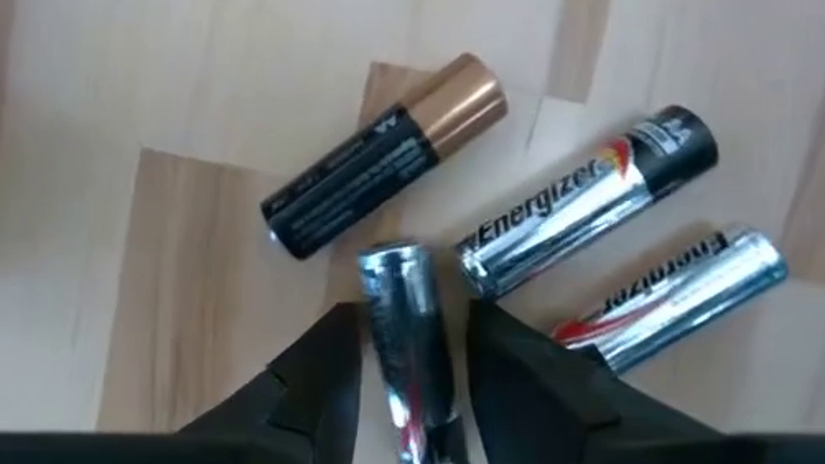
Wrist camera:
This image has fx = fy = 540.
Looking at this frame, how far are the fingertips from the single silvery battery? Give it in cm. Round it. 2 cm
